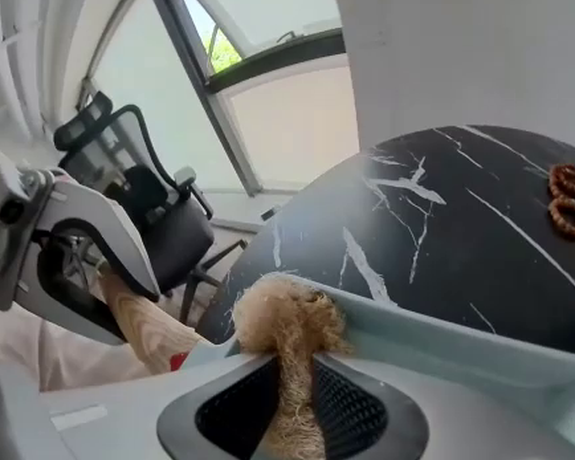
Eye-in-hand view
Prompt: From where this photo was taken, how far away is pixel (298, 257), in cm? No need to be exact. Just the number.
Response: 17

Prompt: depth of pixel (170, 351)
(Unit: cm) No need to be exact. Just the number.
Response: 10

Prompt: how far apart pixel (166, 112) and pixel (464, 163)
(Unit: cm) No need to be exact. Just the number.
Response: 192

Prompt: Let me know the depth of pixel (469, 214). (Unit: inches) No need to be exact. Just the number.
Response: 6

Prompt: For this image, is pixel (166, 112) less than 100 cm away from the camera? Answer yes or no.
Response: No

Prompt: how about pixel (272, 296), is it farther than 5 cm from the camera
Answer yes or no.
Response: Yes

